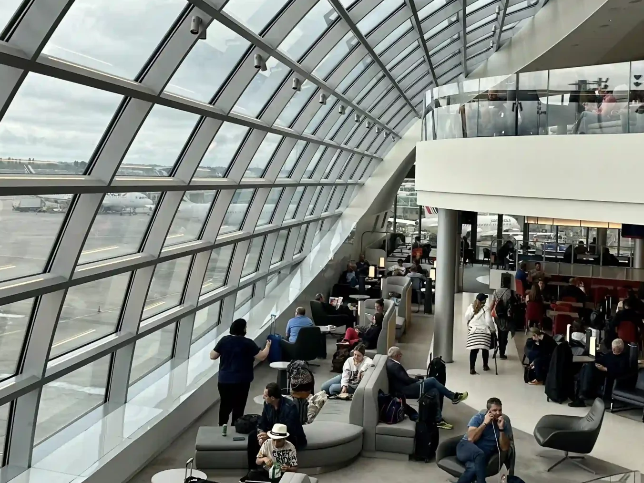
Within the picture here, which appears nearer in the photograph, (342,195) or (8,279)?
(8,279)

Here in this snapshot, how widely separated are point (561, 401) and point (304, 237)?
51.5 feet

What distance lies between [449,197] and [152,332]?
273 inches

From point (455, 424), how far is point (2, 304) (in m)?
7.64

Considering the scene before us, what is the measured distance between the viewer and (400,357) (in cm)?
1720

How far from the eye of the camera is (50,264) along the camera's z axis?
10758mm

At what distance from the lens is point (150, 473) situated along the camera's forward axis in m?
11.4

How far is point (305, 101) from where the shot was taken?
57.7ft

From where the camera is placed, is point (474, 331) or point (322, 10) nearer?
point (322, 10)

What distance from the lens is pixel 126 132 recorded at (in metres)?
10.5

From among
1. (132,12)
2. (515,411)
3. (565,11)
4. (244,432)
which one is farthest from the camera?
(565,11)

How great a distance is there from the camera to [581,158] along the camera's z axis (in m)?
14.0

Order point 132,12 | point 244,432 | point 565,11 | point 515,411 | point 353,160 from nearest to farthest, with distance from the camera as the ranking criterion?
point 132,12 → point 244,432 → point 515,411 → point 565,11 → point 353,160

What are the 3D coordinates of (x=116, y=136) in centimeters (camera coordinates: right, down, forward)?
(-257, -132, 1055)

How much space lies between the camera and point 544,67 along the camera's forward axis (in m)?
24.4

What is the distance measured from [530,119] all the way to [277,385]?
712 centimetres

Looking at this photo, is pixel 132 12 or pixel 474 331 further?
pixel 474 331

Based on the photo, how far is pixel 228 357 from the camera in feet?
39.9

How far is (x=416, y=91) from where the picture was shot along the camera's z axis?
28356 millimetres

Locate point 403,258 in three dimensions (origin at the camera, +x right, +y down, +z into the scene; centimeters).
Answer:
(348, 68, 3563)

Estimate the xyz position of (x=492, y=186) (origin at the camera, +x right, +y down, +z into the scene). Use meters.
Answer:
(3.25, -1.06, 15.92)

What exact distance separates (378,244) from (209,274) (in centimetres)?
1999

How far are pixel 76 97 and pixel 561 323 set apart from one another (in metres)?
14.7
